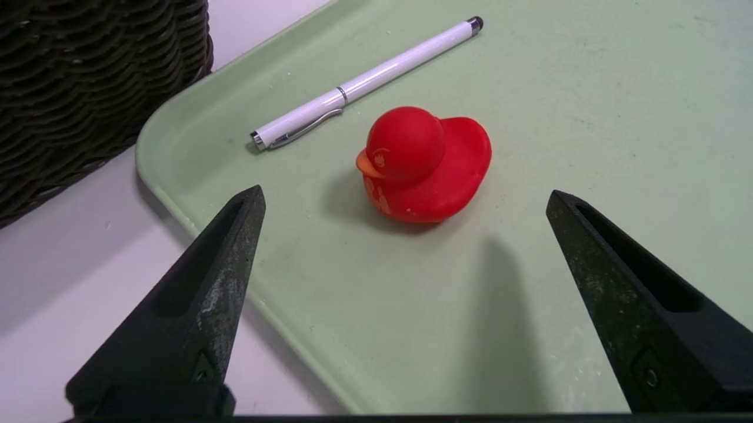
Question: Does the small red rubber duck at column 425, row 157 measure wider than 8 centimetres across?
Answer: No.

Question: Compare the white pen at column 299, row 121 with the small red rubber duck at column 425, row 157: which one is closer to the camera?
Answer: The small red rubber duck is closer to the camera.

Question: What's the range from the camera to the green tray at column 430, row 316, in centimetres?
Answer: I'd estimate 13.3 centimetres.

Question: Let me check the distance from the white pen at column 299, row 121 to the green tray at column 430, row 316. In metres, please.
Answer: ~0.103 metres

